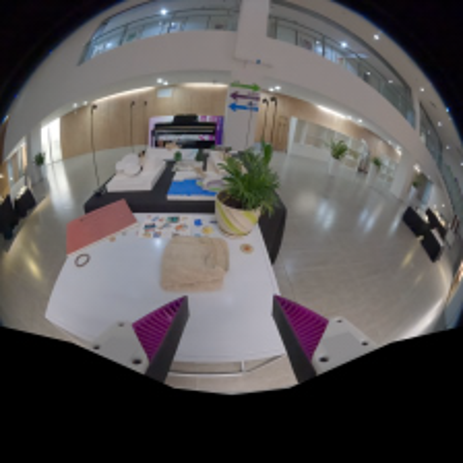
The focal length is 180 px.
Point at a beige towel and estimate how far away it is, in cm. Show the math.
Pixel: (191, 263)
Edges: (162, 263), (228, 263)
Span in the image = 228 - 162 = 66 px
Actual span ~ 21.7 cm
Distance = focal length * actual span / span in the image = 180 * 21.7 / 66 = 59.2 cm
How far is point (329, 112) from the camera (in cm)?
473.9
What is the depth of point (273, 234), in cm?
109.4
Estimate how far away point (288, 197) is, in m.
3.013
